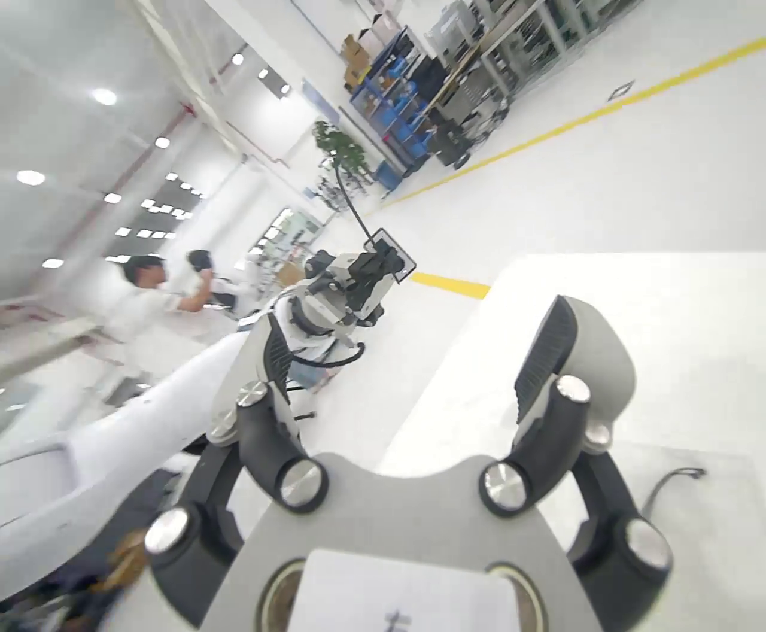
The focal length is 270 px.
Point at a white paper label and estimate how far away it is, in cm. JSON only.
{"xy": [344, 591], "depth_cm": 4.6}
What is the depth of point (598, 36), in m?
2.58
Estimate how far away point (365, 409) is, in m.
1.82
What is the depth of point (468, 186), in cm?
284.7
